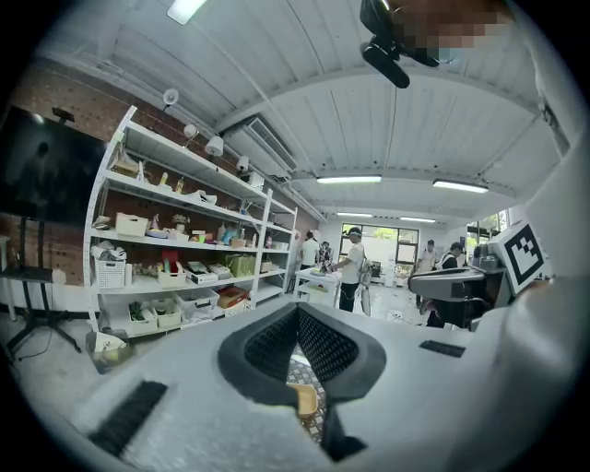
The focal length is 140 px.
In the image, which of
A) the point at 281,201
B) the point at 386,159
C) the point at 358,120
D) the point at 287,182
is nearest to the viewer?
the point at 358,120

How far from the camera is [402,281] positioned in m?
4.838

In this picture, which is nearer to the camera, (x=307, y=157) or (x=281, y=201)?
(x=307, y=157)

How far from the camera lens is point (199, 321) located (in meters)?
1.146

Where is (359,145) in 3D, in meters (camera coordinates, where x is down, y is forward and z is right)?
(-1.473, 1.923, 1.072)

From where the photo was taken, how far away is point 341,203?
4539 millimetres

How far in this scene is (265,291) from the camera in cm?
263.4

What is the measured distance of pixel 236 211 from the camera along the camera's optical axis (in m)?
2.349

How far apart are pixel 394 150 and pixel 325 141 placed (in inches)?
45.32

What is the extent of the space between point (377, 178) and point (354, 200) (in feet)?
7.425

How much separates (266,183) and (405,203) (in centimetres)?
404.8

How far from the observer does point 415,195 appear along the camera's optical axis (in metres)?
2.924

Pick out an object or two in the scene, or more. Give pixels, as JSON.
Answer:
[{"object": "container", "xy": [306, 399]}]

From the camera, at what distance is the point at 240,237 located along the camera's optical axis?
74.05 inches

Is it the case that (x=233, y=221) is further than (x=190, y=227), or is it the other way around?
(x=233, y=221)

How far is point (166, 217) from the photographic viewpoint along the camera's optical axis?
133.1 centimetres

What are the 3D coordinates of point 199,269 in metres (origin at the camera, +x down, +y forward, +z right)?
(0.389, 1.354, -1.058)

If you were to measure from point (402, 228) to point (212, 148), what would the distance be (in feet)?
22.475
